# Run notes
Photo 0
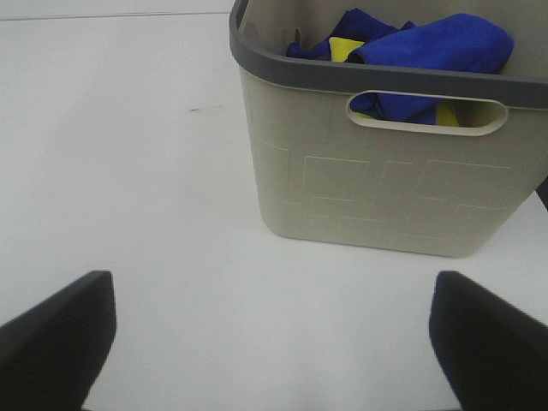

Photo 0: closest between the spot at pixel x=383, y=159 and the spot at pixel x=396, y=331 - The spot at pixel x=383, y=159.
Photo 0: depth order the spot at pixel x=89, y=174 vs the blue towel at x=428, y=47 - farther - The spot at pixel x=89, y=174.
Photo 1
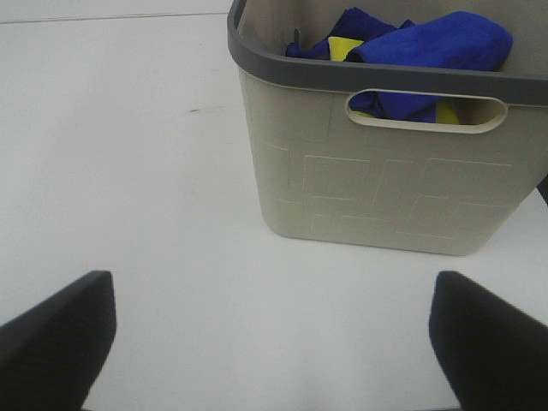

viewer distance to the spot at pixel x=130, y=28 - 0.656 meters.
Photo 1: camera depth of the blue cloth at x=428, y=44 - 0.411 meters.
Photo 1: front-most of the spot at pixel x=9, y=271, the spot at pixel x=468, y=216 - The spot at pixel x=468, y=216.
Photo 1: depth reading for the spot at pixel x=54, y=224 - 0.433 meters.
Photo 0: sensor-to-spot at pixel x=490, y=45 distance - 0.403 meters.
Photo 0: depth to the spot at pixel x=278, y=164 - 0.323 meters.
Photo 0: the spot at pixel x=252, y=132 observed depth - 0.314 meters.
